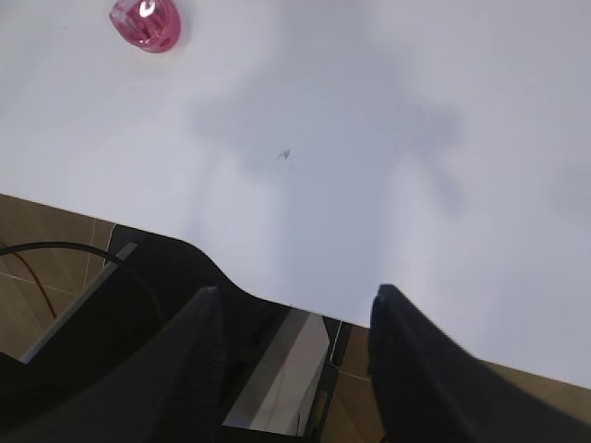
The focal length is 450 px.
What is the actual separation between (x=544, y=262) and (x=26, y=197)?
34.7cm

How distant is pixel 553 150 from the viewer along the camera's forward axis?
267 millimetres

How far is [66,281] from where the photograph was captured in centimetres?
116.4

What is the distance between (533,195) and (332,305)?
139mm

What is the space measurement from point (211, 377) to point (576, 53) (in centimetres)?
26.9

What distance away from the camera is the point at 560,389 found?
1.020 m

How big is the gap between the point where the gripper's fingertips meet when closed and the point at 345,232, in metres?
0.174

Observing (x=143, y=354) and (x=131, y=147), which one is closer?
(x=143, y=354)

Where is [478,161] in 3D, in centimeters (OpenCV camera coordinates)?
(10.9, -2.5, 27.5)

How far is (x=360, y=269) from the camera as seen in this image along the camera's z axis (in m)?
0.292

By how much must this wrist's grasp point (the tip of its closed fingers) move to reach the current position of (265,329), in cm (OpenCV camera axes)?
(-5.3, 18.8, 64.7)

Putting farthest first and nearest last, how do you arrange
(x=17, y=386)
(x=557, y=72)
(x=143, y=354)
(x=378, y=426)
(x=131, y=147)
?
(x=378, y=426) > (x=17, y=386) > (x=131, y=147) > (x=557, y=72) > (x=143, y=354)

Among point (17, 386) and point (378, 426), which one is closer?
point (17, 386)

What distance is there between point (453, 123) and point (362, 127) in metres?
0.055

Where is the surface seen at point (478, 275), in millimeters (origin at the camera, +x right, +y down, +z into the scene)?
(111, 44, 280)

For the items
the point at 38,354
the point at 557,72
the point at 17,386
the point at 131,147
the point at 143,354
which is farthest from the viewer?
the point at 38,354

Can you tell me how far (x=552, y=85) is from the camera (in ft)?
0.867

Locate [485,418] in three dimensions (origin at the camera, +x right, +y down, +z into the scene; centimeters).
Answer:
(2.6, 3.0, 6.4)

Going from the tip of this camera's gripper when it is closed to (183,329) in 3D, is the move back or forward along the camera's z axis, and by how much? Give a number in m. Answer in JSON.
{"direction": "back", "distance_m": 0.028}

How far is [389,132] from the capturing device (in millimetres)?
282

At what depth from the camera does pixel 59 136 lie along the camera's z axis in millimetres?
319

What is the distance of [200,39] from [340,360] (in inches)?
32.49

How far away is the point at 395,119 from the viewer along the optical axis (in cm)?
28.1

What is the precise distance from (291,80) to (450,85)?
9.7cm

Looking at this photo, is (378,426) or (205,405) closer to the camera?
(205,405)

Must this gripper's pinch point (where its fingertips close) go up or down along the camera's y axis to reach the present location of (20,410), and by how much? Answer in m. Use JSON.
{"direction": "down", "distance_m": 0.168}

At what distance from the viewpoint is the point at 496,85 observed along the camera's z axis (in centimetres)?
27.0
